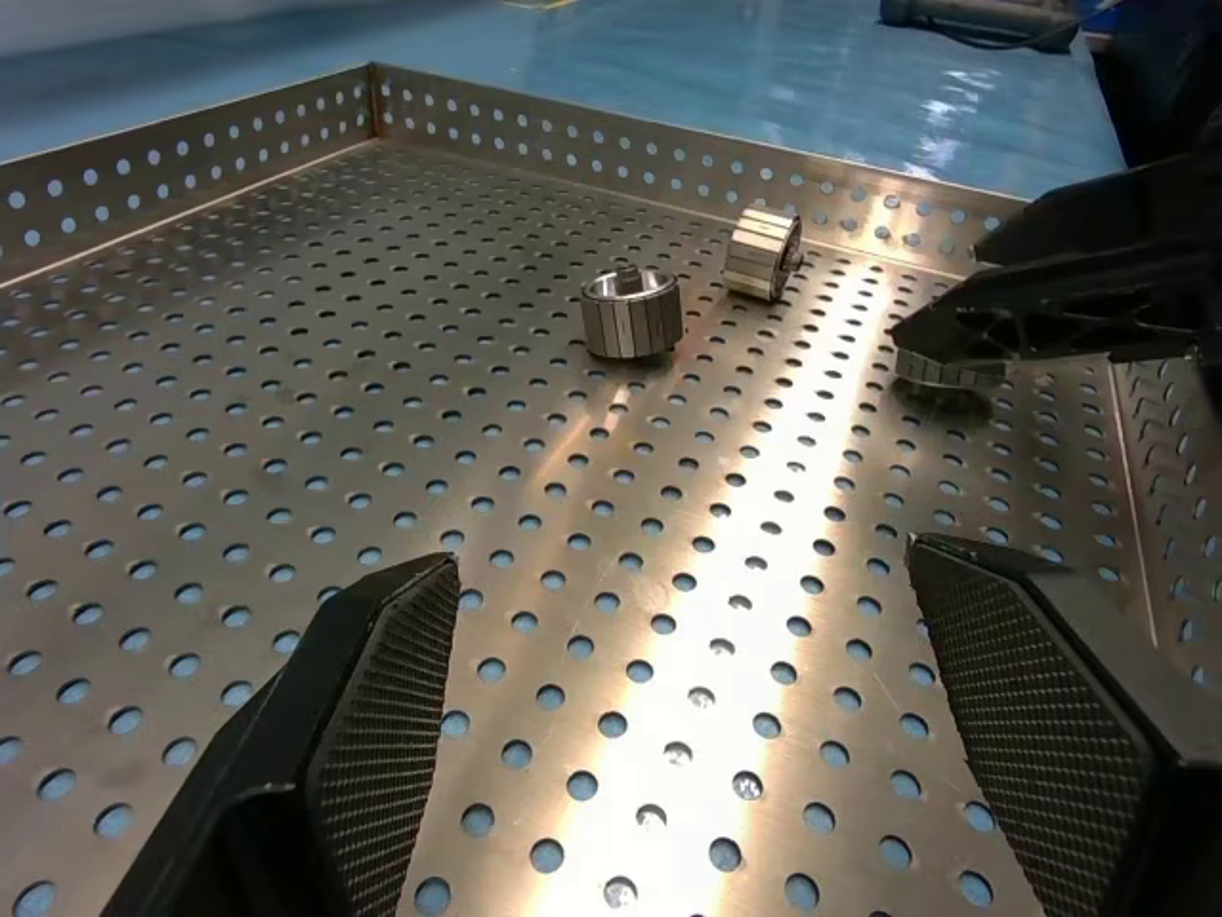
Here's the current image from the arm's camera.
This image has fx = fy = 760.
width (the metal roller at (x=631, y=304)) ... 3.6 cm.
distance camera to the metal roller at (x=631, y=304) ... 26.3 cm.
